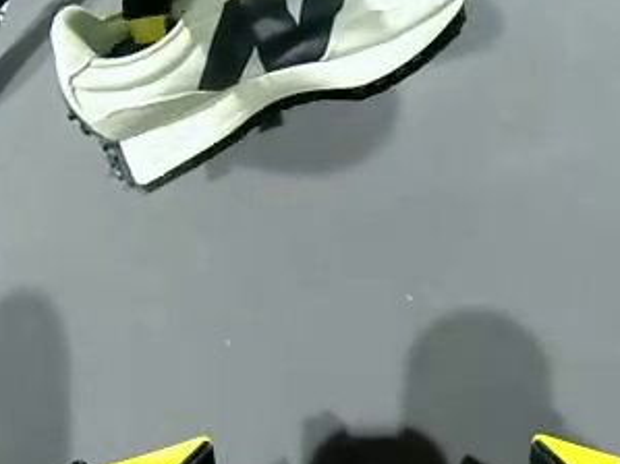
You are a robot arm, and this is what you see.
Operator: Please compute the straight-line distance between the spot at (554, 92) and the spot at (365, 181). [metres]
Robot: 0.147 metres
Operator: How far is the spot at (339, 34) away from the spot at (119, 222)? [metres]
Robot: 0.187 metres
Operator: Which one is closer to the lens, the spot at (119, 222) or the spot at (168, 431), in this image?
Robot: the spot at (168, 431)
